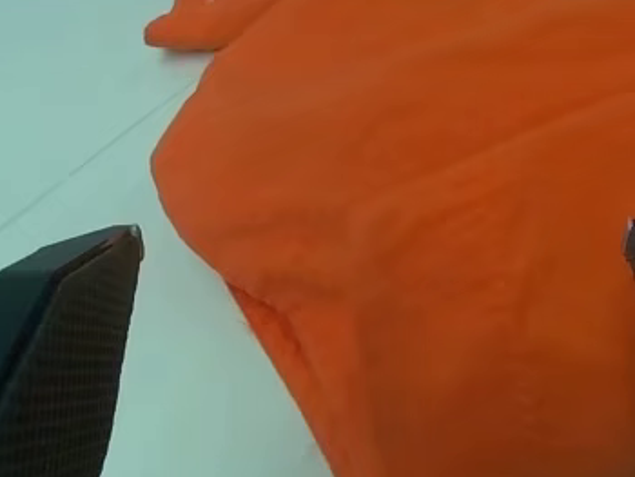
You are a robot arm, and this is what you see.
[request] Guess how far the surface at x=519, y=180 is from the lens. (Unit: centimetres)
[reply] It's about 12.8 centimetres away.
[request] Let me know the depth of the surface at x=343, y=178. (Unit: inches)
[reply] Around 6.4 inches.
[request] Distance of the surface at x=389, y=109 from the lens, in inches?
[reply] The depth is 6.6 inches.
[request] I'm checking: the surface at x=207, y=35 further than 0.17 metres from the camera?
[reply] Yes.
